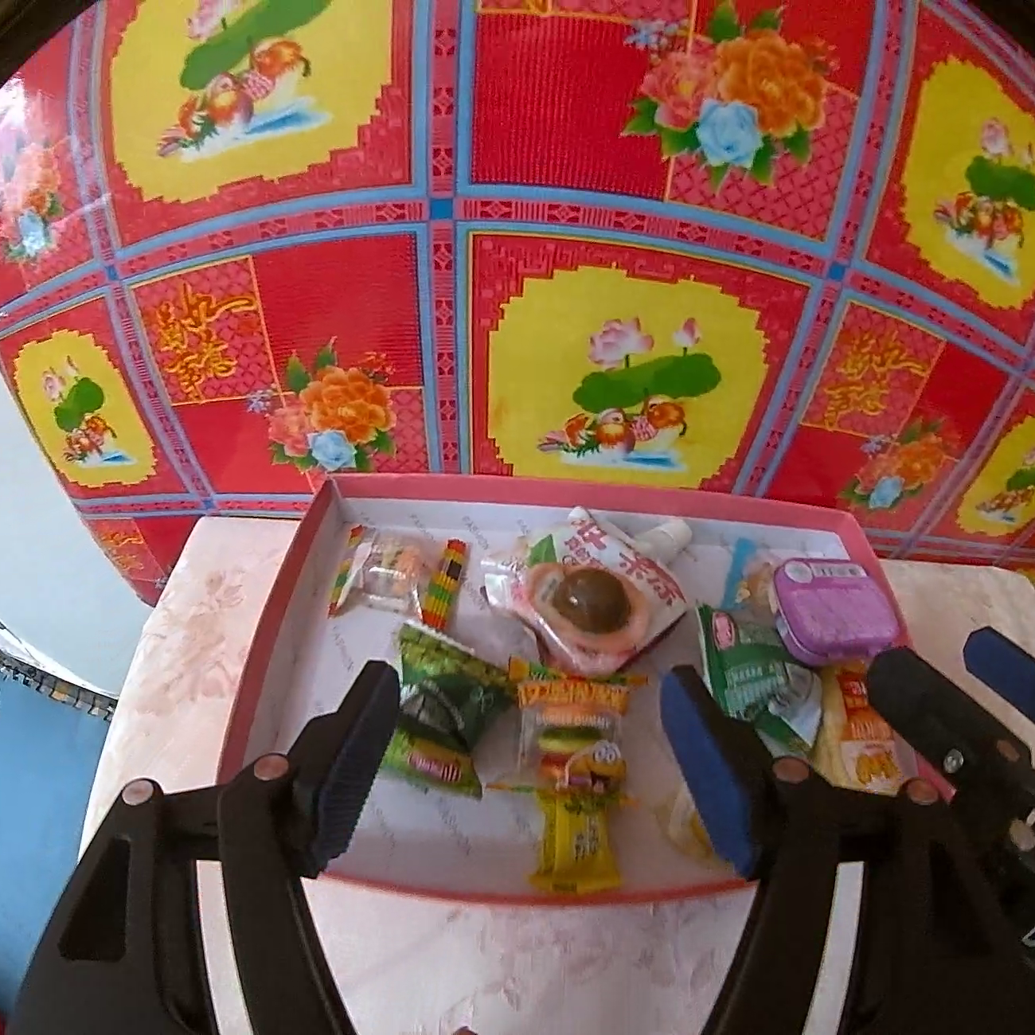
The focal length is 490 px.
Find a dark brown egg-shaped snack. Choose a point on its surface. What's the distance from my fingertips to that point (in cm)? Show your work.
Where the fingertips would meet: pixel (526, 669), depth ≈ 13.1 cm
Dark brown egg-shaped snack: pixel (588, 598), depth ≈ 17.1 cm
Forward = object depth - fingertip depth = 17.1 - 13.1 = 4.0 cm
Right of the fingertips ≈ 2.2 cm
Down from the fingertips ≈ -1.5 cm
Straight-line distance = sqrt(forward^2 + right^2 + down^2) = sqrt(4.0^2 + 2.2^2 + (-1.5)^2) = 4.8 cm
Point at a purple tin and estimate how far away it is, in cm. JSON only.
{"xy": [832, 612], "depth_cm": 16.2}
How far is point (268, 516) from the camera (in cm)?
24.4
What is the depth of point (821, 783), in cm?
6.6
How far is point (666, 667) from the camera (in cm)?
19.6
